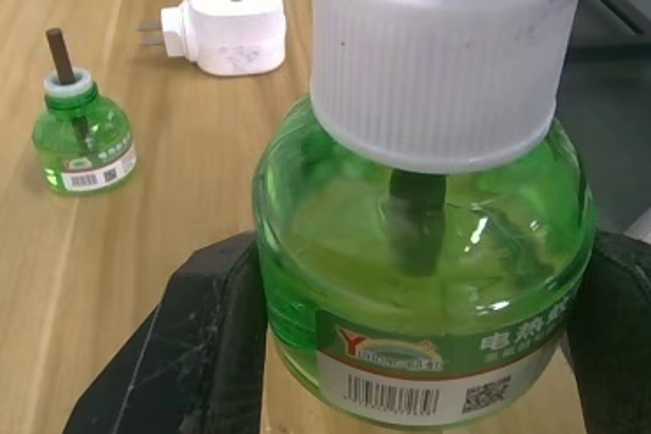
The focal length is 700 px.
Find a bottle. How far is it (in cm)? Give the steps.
Position in the image: (83, 132)
Edges: (36, 125), (107, 100)
Span in the image = sqrt((107 - 36)**2 + (125 - 100)**2) = 75 px
Real span ~ 3.2 cm
Distance from the camera = focal length * real span / span in the image = 700 * 3.2 / 75 = 29.9 cm
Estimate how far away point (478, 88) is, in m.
0.061
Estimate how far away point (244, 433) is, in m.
0.075
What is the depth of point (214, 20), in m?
0.390
